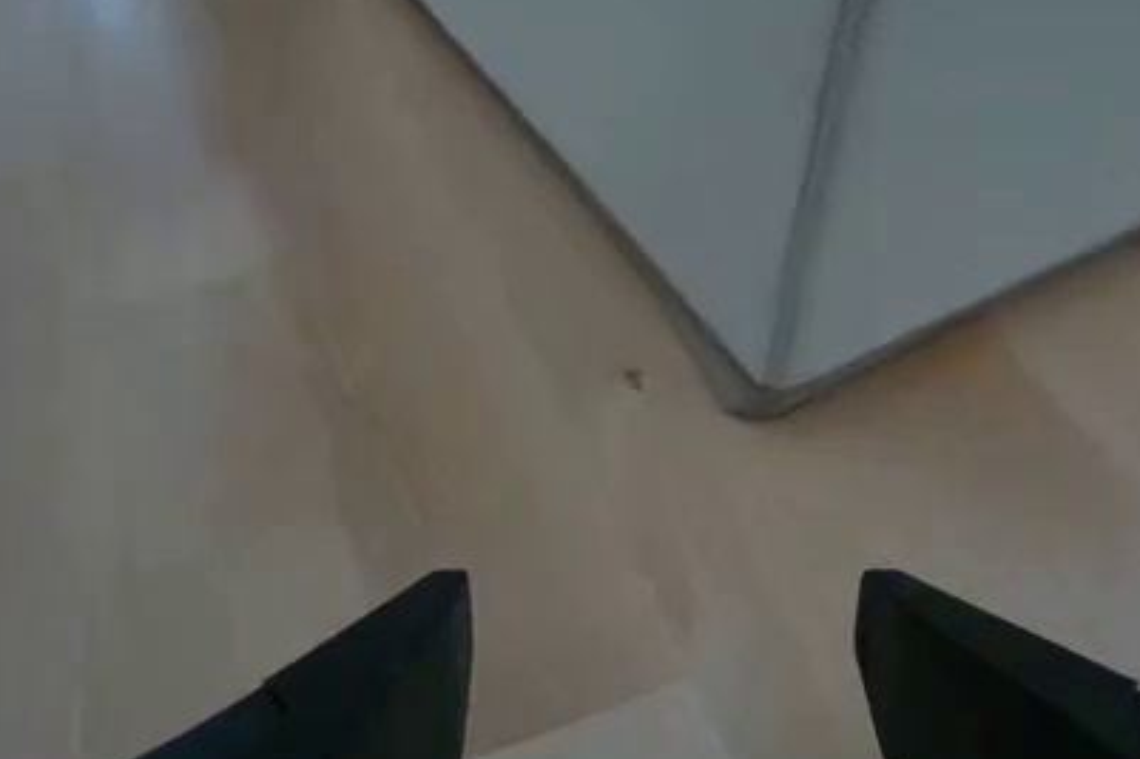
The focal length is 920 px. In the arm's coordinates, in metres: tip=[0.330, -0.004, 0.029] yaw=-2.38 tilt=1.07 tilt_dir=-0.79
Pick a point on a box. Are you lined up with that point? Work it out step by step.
Box: at (754, 388)
Where the gripper would land, going straight down: (656, 733)
Offset right in the image ≈ 0.020 m
Offset up in the image ≈ 0.063 m
Image right, in the arm's axes = (cos(yaw), sin(yaw)) = (cos(-2.38), sin(-2.38)) = (-0.724, -0.690)
Image up, in the arm's axes = (-sin(yaw), cos(yaw)) = (0.690, -0.724)
Move = offset right * image right + offset up * image up = 0.020 * (-0.724, -0.690) + 0.063 * (0.690, -0.724) = (0.029, -0.059) m
Target = tip + move = (0.330, -0.004) + (0.029, -0.059) = (0.359, -0.063) m
Length of the move = sqrt(0.029^2 + (-0.059)^2) = 0.066 m
Lined up (within 0.02 m)? 0.066 >= 0.02, so no
